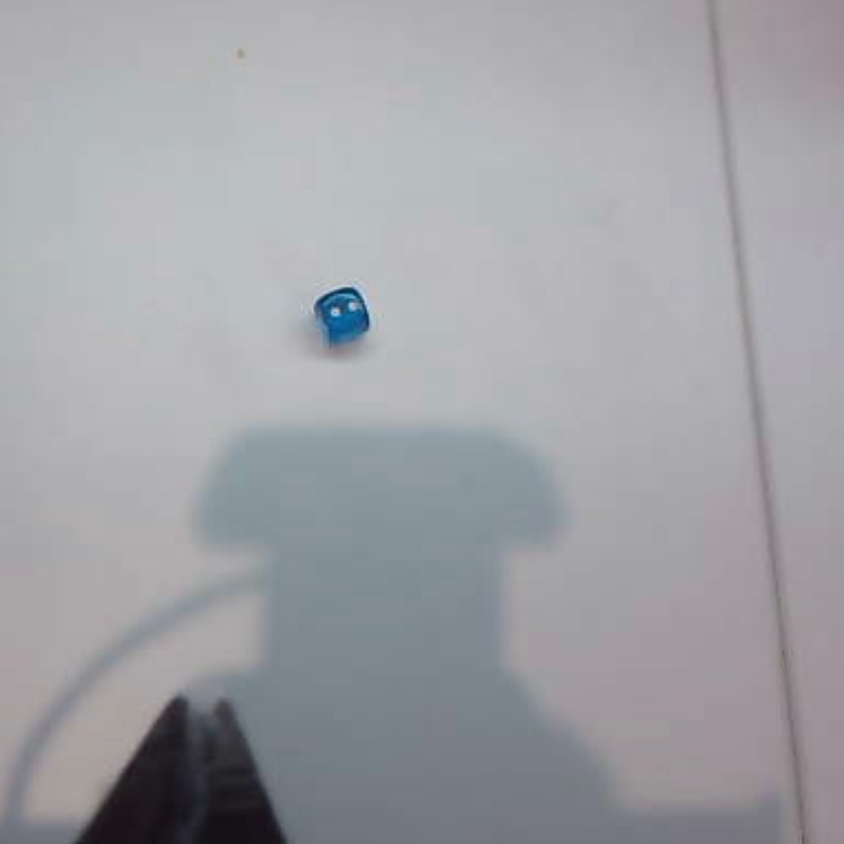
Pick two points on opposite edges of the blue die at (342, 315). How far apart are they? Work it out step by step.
True size ≈ 1.4 cm
Edges: (334, 290), (351, 340)
Apparent size = √((351 - 334)² + (340 - 290)²) = 53 px
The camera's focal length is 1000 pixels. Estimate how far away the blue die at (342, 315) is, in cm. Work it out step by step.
Distance = focal length × true size / apparent size = 1000 × 1.4 / 53 = 26.4 cm
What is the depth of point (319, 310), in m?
0.258
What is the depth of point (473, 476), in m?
0.257
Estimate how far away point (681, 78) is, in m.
0.301
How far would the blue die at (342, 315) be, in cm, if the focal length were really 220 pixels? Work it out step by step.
Distance = focal length × true size / apparent size = 220 × 1.4 / 53 = 5.8 cm
